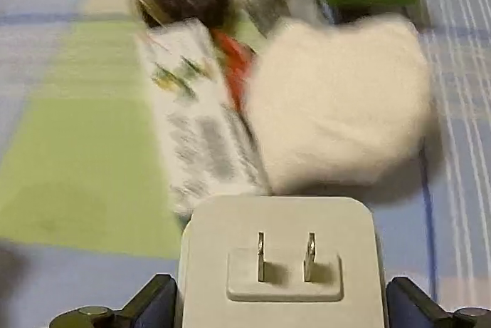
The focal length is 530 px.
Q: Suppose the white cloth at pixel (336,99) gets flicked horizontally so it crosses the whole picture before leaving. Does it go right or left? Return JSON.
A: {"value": "left"}
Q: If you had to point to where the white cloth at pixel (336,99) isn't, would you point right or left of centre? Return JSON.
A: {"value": "left"}
